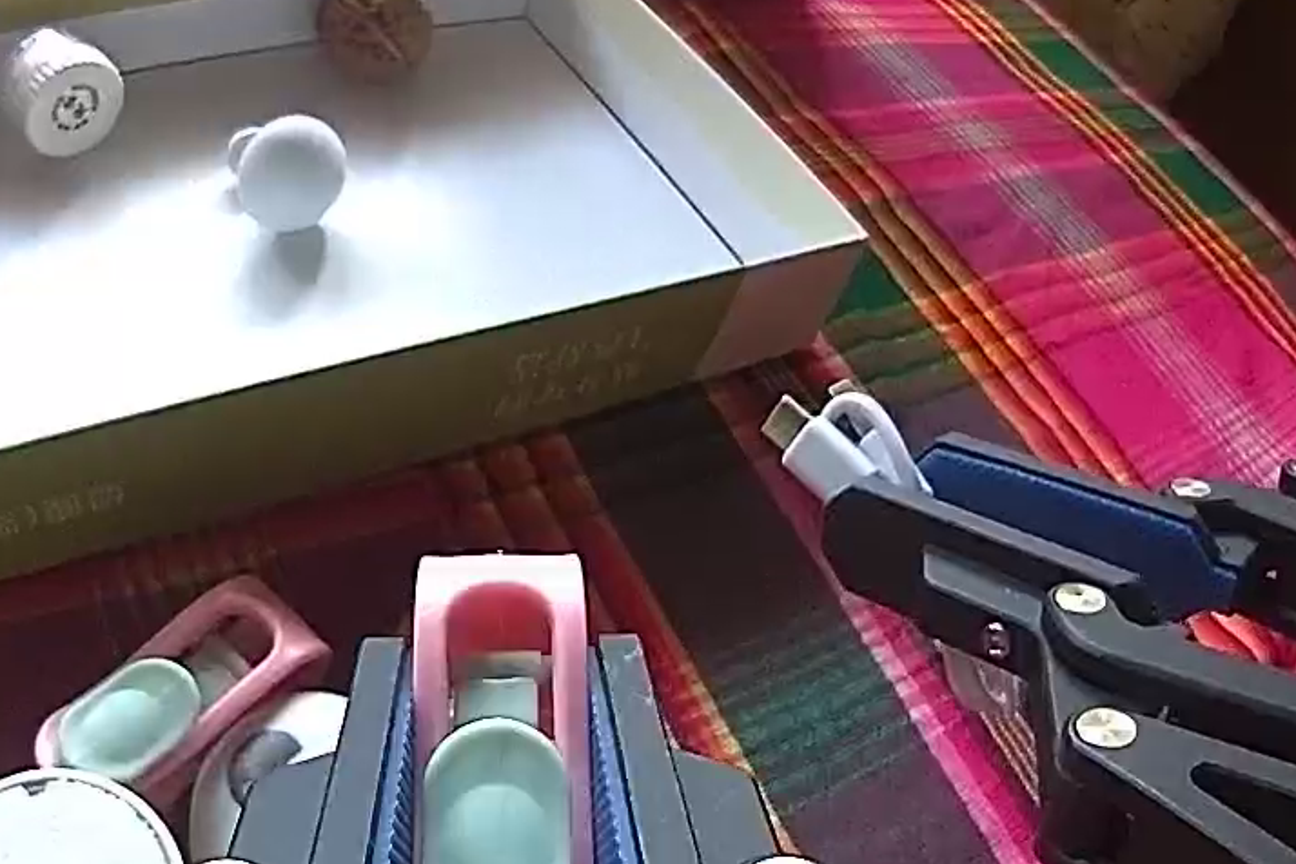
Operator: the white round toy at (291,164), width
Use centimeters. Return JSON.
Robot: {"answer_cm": 2.5}
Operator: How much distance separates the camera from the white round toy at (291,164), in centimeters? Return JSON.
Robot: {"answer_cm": 23.6}
